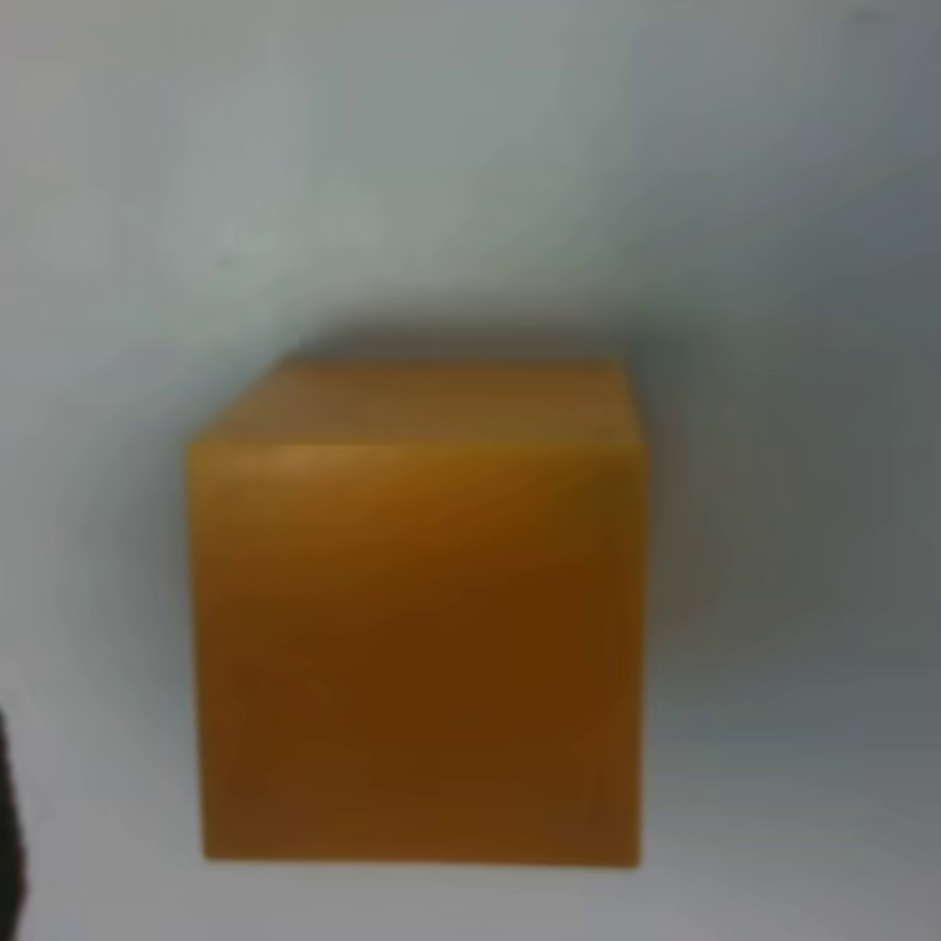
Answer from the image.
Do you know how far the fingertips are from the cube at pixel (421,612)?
About 1.3 cm straight-line.
